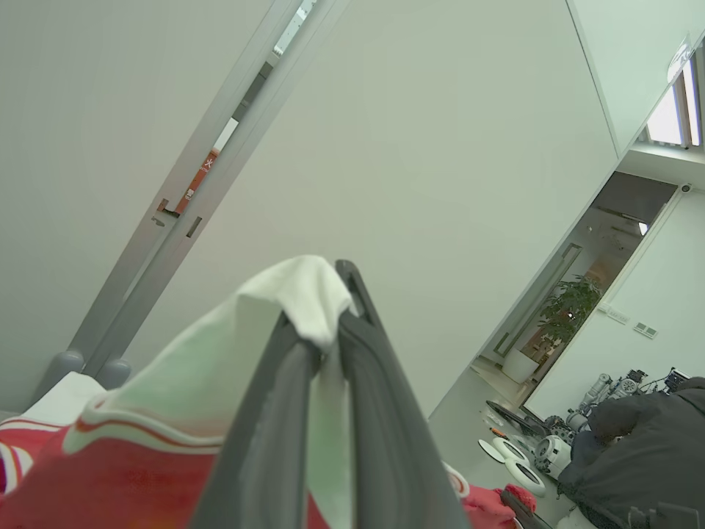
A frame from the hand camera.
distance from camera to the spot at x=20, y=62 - 0.33 meters.
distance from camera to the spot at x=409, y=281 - 0.83 meters.
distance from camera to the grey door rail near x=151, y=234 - 0.48 meters.
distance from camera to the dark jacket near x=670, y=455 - 1.40 meters.
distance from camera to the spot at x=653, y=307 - 3.17 meters.
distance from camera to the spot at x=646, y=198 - 3.68 meters.
